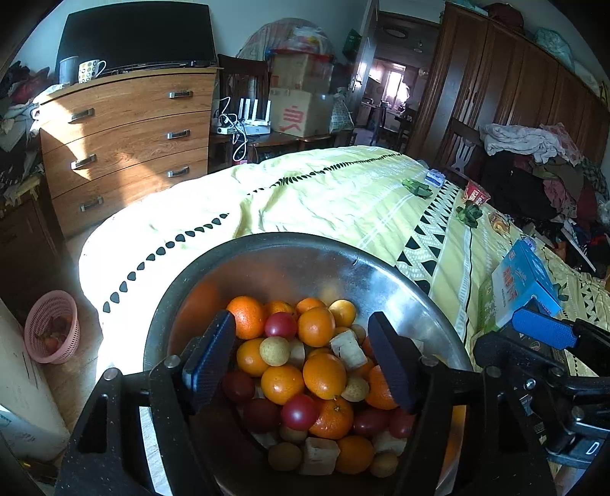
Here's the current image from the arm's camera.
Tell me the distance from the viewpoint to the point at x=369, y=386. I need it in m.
0.168
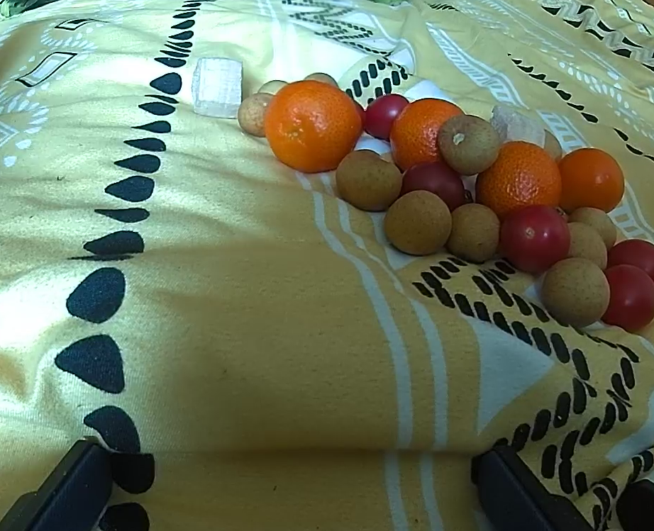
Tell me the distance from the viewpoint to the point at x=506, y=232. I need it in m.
0.151
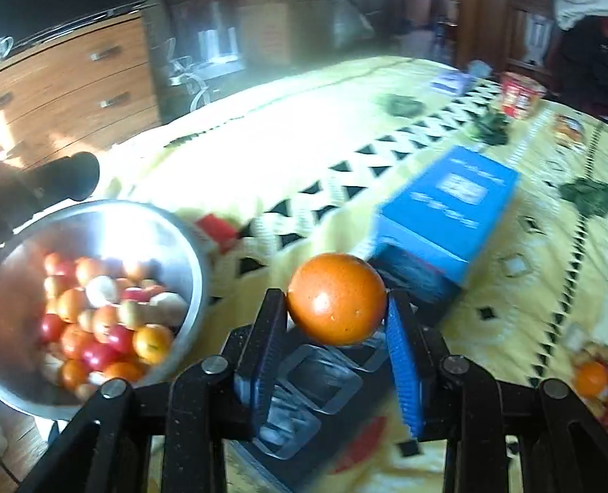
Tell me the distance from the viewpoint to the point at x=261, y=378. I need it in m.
0.076
